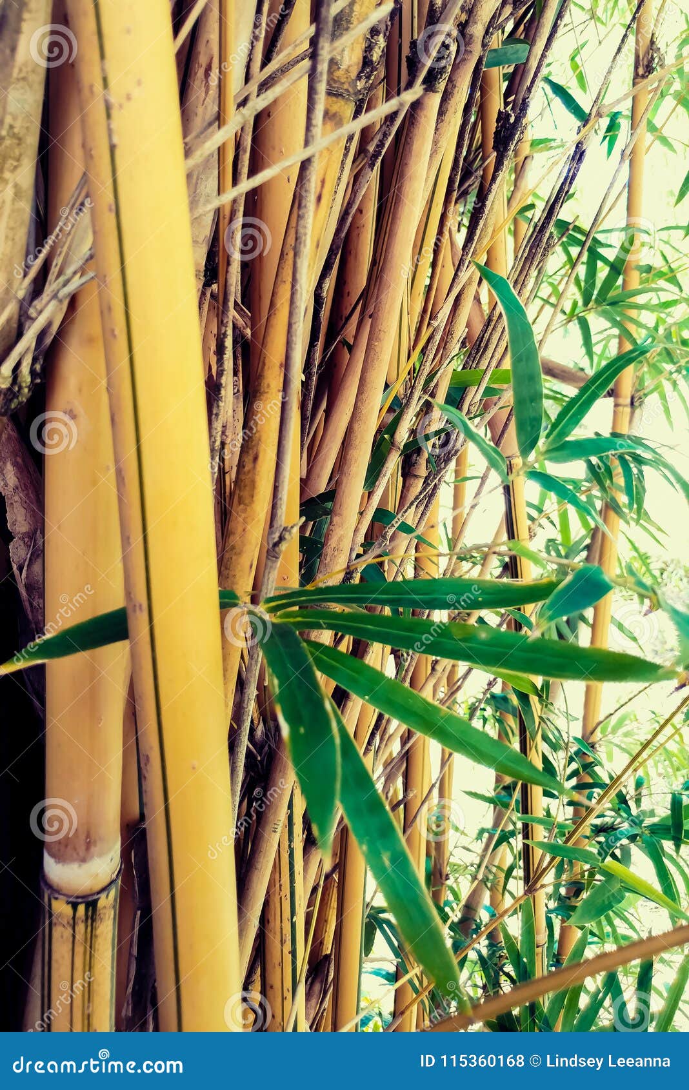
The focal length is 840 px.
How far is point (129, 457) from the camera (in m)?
0.43
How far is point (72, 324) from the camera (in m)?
0.49
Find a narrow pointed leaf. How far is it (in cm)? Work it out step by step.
Location: (482, 645)
Edge pixels: (279, 616), (675, 674)
Span in pixels = √((675 - 279)² + (674 - 616)²) = 400 px
Real span ≈ 22.1 cm
Distance from the camera = focal length · real span / span in pixels = 840 · 22.1 / 400 = 46.4 cm
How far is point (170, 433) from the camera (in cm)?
43.3
